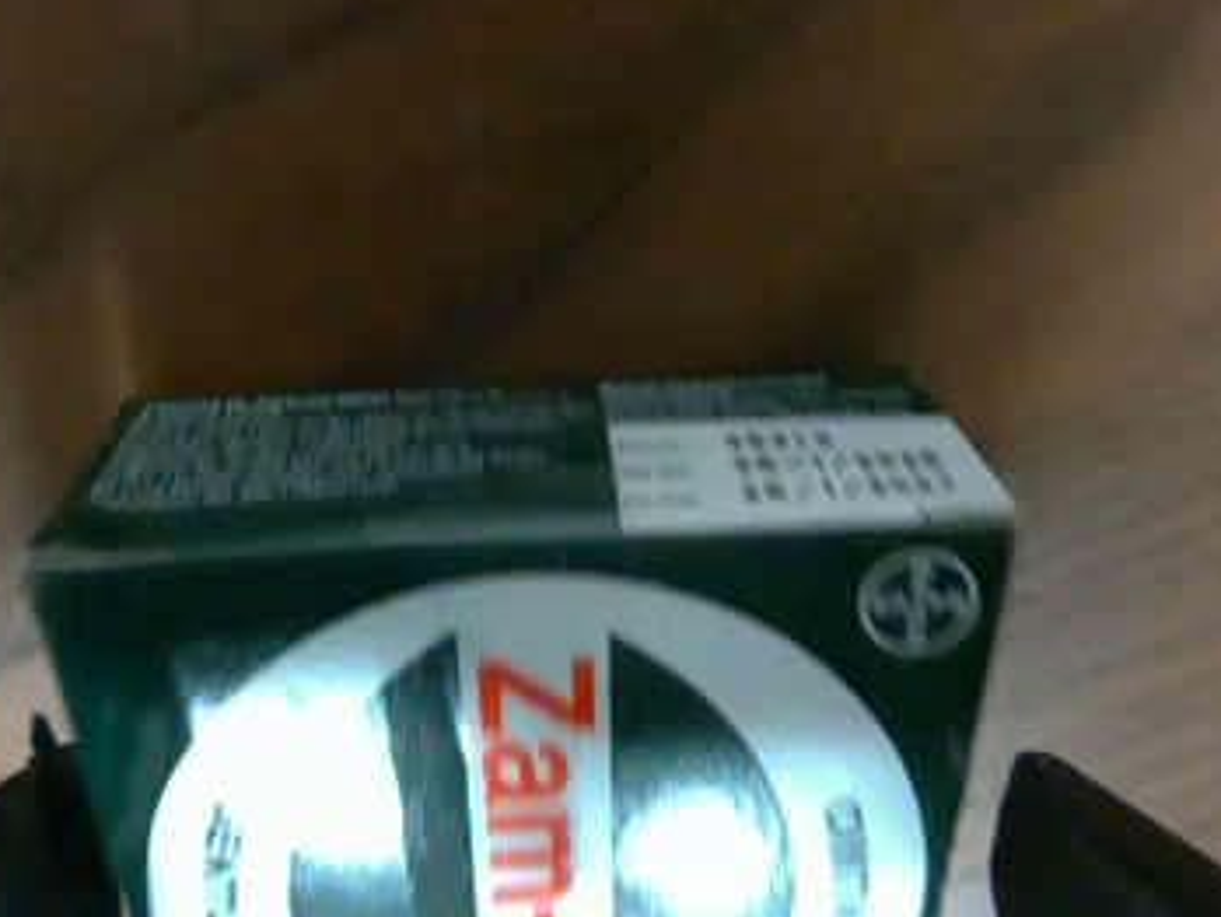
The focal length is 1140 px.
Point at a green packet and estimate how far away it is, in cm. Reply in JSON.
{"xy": [523, 652], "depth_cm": 7.2}
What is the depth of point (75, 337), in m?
0.09
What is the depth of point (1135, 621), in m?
0.10
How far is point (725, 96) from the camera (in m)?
0.08
